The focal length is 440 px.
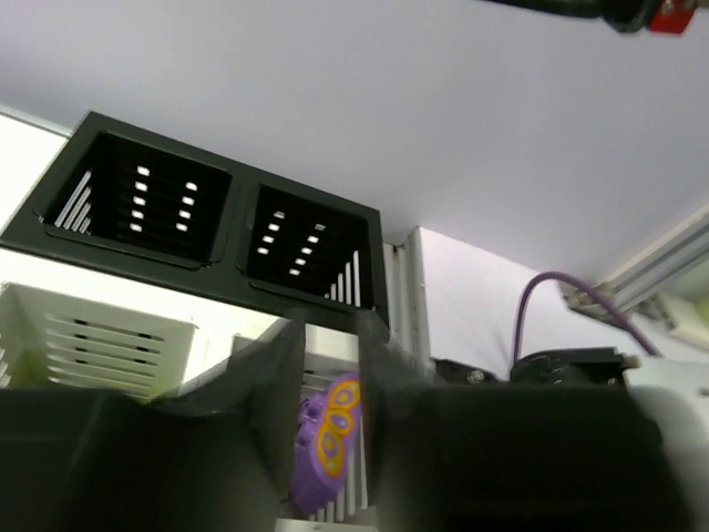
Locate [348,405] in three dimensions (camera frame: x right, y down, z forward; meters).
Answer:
(0.001, 0.065, 0.209)

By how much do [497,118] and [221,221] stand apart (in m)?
0.32

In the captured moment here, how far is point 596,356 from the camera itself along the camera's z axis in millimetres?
272

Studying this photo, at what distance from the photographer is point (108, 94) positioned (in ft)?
1.40

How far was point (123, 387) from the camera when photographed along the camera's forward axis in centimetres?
23.9

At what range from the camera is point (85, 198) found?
248 millimetres

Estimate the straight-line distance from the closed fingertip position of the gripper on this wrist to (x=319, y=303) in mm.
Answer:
82

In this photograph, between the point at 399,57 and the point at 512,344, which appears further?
the point at 512,344

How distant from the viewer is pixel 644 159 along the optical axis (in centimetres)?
46.5

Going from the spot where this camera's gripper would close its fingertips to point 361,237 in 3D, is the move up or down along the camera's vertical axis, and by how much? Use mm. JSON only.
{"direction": "up", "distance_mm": 39}

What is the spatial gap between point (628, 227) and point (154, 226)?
1.767 ft

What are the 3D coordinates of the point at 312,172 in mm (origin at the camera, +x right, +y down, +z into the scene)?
(-37, -109, 486)

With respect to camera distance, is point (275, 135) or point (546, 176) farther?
point (546, 176)

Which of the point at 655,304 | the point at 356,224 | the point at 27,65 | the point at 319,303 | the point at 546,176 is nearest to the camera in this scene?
the point at 319,303

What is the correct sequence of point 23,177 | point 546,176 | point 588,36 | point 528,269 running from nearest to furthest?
point 23,177
point 588,36
point 546,176
point 528,269

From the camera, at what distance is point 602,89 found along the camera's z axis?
41.2 cm

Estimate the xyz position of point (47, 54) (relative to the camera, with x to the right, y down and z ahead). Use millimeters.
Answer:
(-278, -200, 399)

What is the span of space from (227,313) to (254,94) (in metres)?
0.29

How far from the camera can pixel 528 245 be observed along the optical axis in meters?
0.56

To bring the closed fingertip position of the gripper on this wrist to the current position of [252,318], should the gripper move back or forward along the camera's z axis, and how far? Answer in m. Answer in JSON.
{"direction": "forward", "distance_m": 0.060}

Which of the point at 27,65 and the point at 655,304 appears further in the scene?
the point at 655,304

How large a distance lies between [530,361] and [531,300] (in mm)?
281

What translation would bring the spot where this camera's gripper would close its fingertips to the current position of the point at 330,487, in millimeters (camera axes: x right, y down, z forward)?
(-1, 74, 31)

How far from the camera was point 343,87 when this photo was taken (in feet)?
1.36

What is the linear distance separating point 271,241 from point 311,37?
0.20m

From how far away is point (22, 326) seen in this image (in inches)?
7.49

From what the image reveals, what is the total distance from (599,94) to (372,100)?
219 mm
